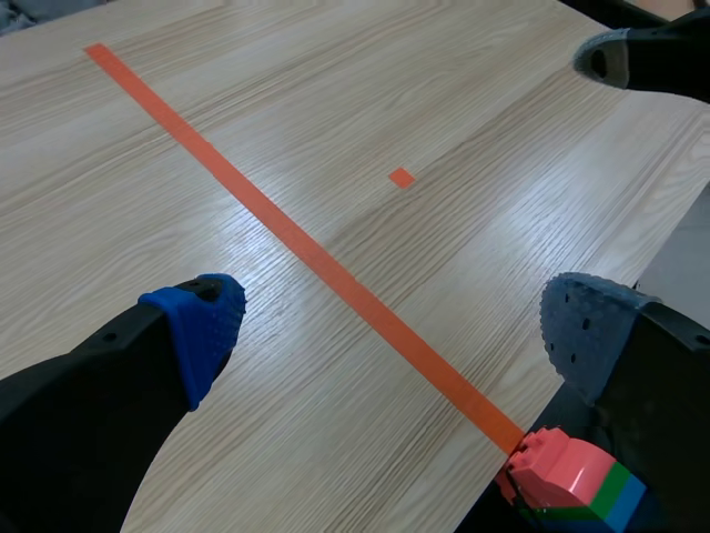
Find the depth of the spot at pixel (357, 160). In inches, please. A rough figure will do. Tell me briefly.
The distance between the lens and the spot at pixel (357, 160) is 16 in.
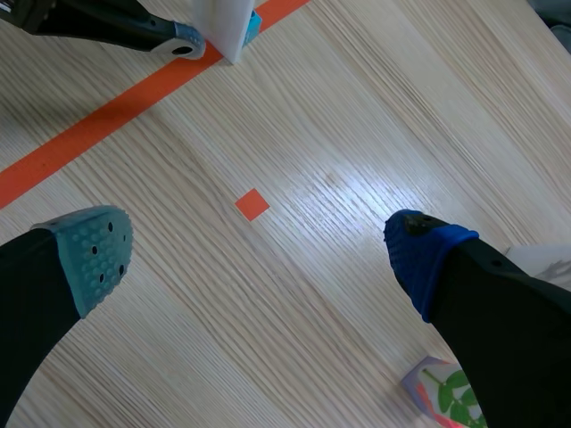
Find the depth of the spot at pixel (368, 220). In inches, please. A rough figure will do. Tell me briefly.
The distance between the lens and the spot at pixel (368, 220) is 12 in.
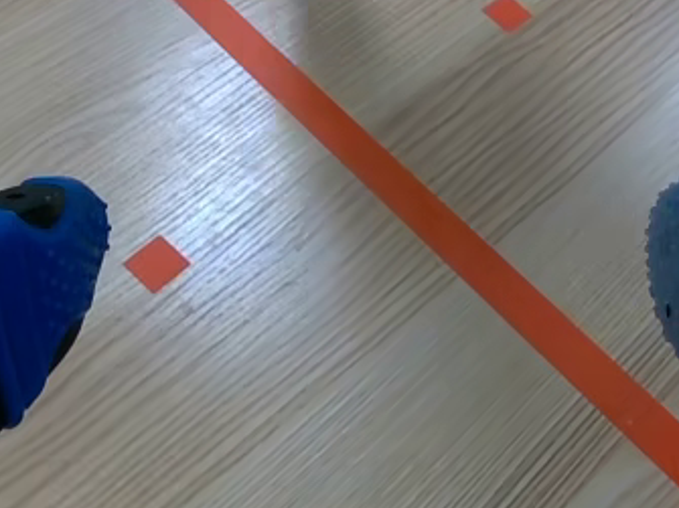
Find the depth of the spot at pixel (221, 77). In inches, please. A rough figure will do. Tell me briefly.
The distance between the lens and the spot at pixel (221, 77) is 15 in.
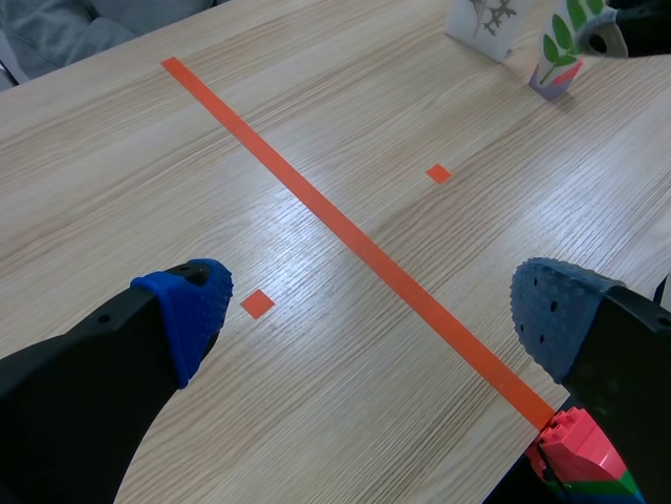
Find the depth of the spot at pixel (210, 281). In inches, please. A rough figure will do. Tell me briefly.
The distance between the lens and the spot at pixel (210, 281) is 4 in.
